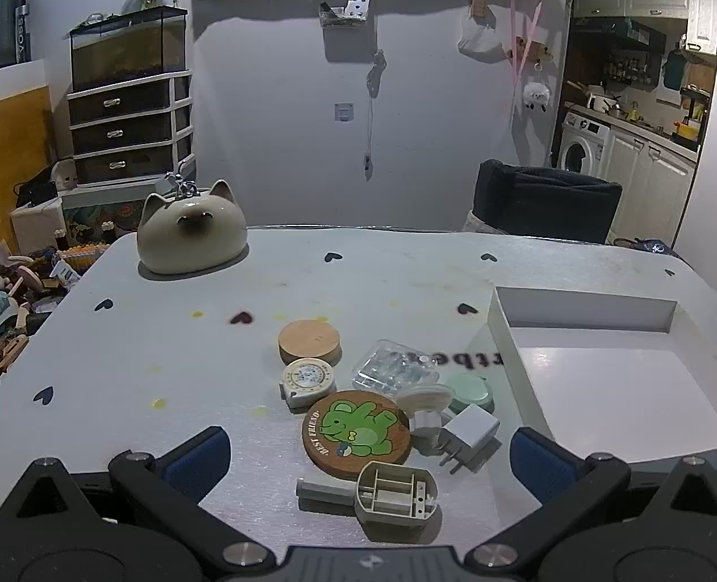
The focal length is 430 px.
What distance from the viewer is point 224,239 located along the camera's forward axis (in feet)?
1.99

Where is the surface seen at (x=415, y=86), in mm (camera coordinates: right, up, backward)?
(164, 613, -1153)

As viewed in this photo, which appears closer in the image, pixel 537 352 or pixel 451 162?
pixel 537 352

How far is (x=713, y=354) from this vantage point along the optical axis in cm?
41.4

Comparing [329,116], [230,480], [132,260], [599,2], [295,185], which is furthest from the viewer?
[599,2]

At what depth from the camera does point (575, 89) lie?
108.20 inches

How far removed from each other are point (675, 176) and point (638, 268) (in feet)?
5.39

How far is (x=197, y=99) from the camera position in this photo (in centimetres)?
114.9

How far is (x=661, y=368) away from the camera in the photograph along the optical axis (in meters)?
0.45

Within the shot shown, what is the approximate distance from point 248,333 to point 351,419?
0.597 feet

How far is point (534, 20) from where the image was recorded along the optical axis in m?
1.00

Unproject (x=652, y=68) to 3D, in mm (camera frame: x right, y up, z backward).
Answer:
(2101, 1696, -2227)

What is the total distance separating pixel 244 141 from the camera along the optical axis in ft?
4.05

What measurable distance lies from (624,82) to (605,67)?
0.25 m

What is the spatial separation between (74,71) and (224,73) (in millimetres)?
458

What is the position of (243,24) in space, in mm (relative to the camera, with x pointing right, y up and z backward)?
(-337, 788, -1033)

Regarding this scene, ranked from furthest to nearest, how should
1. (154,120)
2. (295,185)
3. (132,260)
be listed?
(295,185) > (154,120) > (132,260)

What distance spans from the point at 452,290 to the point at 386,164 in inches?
31.51

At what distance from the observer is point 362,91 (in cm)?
116.2

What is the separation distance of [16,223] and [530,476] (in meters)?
1.41

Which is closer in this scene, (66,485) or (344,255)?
(66,485)

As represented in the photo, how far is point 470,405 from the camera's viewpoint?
1.217ft

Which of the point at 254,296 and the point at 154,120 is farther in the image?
the point at 154,120
